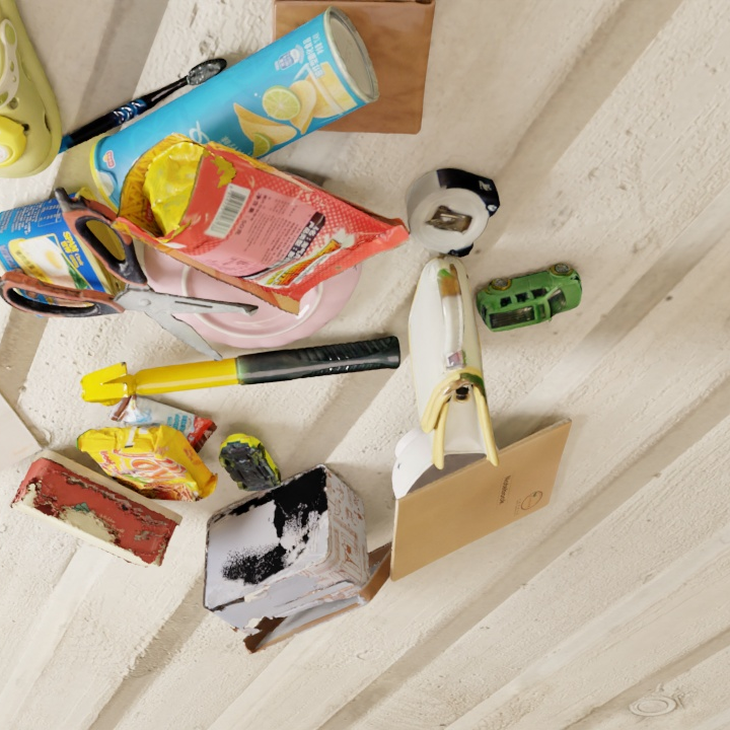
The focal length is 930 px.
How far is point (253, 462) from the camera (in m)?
0.98
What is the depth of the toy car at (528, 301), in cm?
82.1
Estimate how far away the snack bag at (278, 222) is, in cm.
69.0
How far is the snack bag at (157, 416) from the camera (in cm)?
95.6
